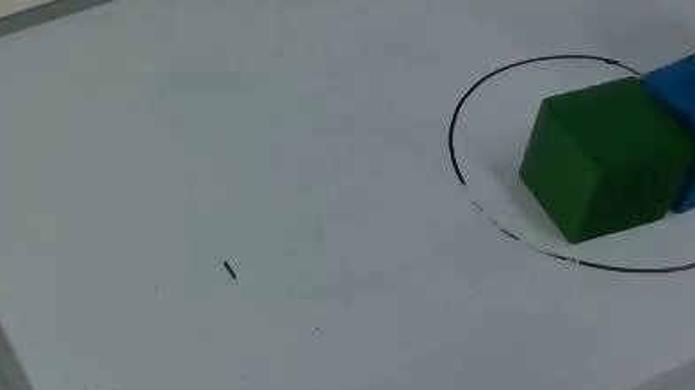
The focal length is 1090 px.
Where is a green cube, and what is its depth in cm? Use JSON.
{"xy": [608, 159], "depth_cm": 47.7}
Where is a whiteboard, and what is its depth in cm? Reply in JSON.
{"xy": [277, 351], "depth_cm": 47.7}
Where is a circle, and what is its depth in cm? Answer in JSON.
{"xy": [692, 239], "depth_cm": 51.0}
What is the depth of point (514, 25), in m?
0.620
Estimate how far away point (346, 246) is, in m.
0.516
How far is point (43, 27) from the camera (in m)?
0.637
